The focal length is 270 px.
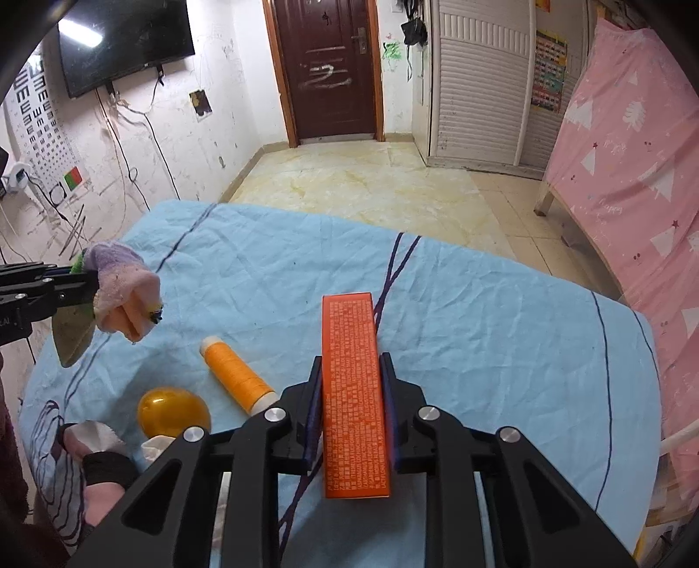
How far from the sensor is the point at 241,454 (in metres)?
0.059

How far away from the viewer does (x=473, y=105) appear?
53.80 inches

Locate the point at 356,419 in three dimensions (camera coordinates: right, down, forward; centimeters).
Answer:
(0.2, 4.5, 9.2)

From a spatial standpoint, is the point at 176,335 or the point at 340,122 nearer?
the point at 176,335

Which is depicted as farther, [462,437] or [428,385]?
[428,385]

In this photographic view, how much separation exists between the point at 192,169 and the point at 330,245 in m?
1.605

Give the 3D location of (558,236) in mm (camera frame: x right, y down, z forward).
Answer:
(1304, -387, 1277)

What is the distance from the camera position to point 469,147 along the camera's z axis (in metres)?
1.652

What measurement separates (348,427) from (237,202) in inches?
77.16

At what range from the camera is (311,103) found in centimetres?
194.9

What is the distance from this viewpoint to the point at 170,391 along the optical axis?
111 mm

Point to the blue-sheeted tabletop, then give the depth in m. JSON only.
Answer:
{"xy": [481, 332], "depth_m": 0.142}

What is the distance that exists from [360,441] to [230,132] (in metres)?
2.258

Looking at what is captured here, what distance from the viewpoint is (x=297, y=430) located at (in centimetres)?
7.4

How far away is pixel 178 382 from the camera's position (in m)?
0.135

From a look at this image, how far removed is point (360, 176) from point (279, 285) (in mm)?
1816

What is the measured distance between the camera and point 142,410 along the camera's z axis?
97mm

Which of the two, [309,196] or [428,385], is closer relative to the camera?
[428,385]

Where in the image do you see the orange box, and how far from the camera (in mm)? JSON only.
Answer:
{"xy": [355, 393], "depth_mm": 98}
